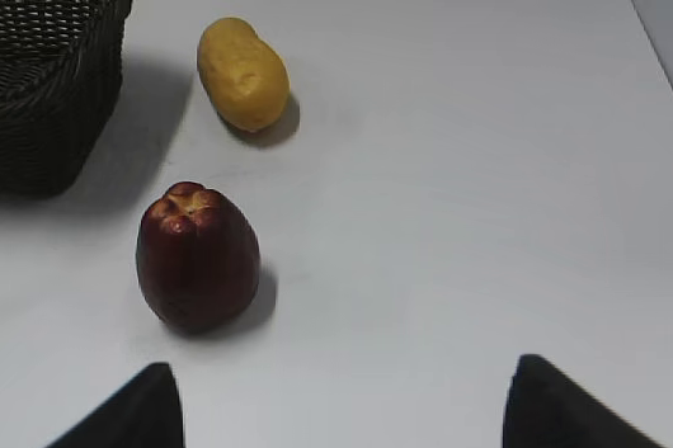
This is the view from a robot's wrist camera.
gap between jaw tips and the basket @ column 23, row 94? 32.0 cm
